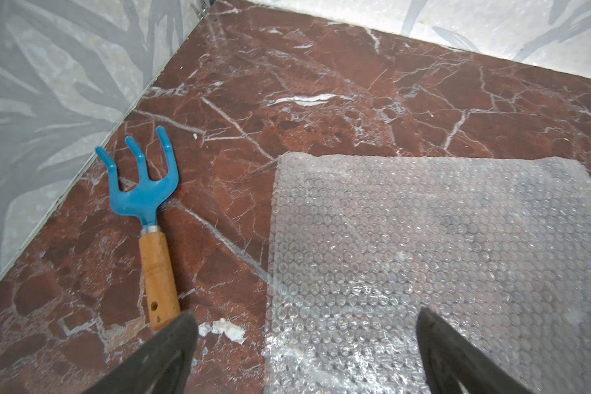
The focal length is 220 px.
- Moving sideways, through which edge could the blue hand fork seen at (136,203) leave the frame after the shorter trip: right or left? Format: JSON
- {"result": "left"}
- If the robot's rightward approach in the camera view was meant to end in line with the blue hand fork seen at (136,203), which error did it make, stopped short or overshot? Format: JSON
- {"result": "overshot"}
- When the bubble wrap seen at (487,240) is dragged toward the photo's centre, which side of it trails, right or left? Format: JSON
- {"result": "right"}
